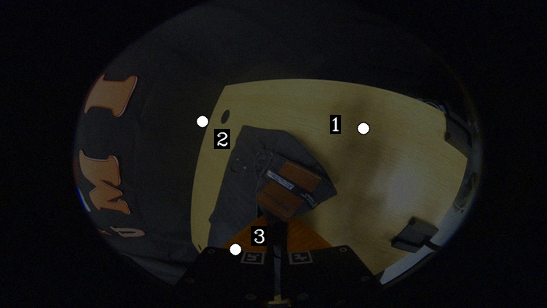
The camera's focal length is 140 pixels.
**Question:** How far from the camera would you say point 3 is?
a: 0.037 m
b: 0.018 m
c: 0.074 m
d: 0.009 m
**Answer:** c

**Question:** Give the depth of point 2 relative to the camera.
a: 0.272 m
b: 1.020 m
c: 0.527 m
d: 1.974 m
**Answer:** c

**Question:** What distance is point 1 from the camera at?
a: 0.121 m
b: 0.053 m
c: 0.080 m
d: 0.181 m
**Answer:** d

